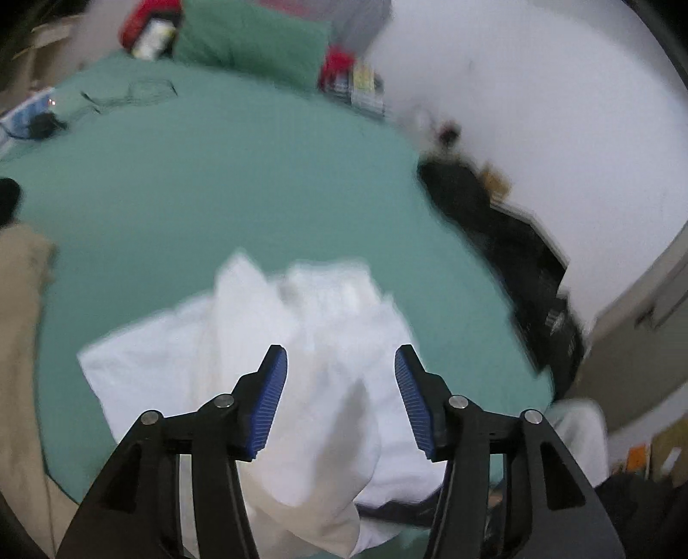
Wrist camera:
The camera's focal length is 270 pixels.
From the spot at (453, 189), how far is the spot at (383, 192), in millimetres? 267 millimetres
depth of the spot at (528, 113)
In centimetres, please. 142.9 centimetres
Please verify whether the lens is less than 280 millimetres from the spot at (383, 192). no
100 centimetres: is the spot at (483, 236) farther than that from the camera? no
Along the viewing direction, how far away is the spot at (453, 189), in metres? 0.668 metres
